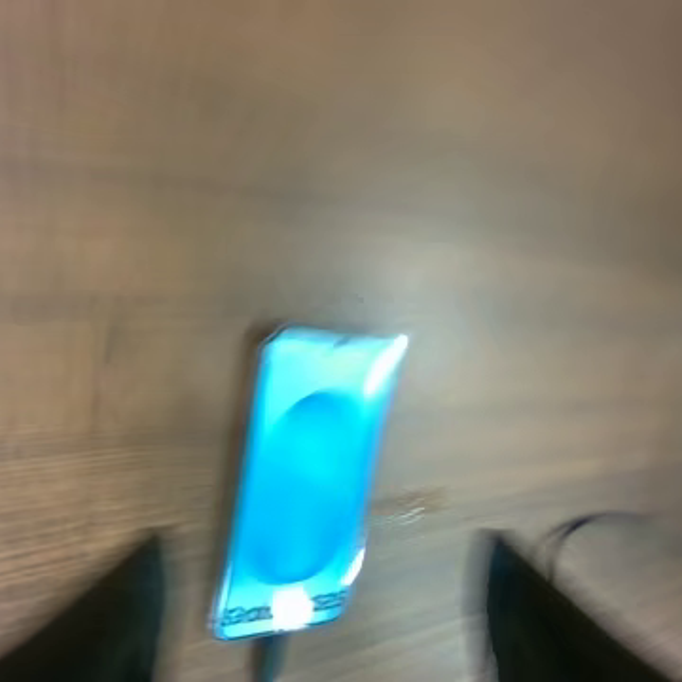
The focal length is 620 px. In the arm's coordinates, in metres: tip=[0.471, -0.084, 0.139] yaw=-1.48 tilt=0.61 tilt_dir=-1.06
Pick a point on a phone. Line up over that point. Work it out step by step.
Phone: pixel (326, 370)
Going straight down, the gripper lands at: (101, 352)
Error right in the image ≈ 0.093 m
Error up in the image ≈ -0.017 m
Image right, in the arm's axes = (cos(yaw), sin(yaw)) = (cos(-1.48), sin(-1.48)) = (0.091, -0.996)
Image up, in the arm's axes = (-sin(yaw), cos(yaw)) = (0.996, 0.091)
Move = error right × image right + error up × image up = 0.093 × (0.091, -0.996) + (-0.017) × (0.996, 0.091) = (-0.008, -0.094) m
Target = tip + move = (0.471, -0.084) + (-0.008, -0.094) = (0.463, -0.178) m
Length of the move = √((-0.008)² + (-0.094)²) = 0.094 m
Lined up already (within 0.02 m)? 0.094 ≥ 0.02, so no
